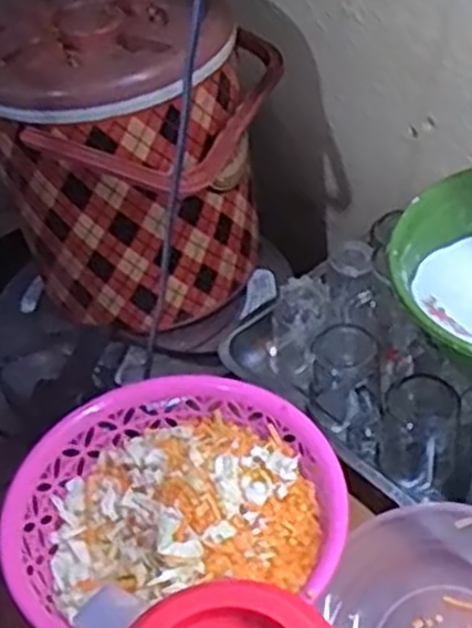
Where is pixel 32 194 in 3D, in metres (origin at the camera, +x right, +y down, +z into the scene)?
(-0.202, -0.120, 0.871)

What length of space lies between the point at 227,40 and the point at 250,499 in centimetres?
45.1

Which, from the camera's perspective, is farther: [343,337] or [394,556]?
[343,337]

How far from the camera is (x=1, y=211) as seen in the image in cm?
122.1

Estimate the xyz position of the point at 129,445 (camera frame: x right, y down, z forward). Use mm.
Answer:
(-93, 116, 763)

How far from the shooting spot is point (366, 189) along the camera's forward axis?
1063 millimetres

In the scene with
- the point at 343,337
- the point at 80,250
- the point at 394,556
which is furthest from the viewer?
the point at 80,250

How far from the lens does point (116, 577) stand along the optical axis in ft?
2.27

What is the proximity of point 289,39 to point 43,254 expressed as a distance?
41.7 centimetres

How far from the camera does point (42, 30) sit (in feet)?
2.96

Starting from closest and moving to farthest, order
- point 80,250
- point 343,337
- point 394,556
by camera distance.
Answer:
point 394,556 < point 343,337 < point 80,250

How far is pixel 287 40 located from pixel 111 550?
670mm

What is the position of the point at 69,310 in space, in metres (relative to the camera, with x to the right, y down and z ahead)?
(-0.199, -0.004, 1.038)

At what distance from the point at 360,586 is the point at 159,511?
0.563 feet

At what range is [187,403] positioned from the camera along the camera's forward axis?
2.569 ft

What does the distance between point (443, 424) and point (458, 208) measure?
187mm

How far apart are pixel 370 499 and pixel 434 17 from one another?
0.46m

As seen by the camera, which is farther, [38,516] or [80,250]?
[80,250]

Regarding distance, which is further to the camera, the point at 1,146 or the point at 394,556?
the point at 1,146

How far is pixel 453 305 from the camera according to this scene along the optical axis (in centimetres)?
67.9

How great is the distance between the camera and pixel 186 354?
38.13 inches

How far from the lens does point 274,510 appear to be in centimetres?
69.7

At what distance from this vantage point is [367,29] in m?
0.92
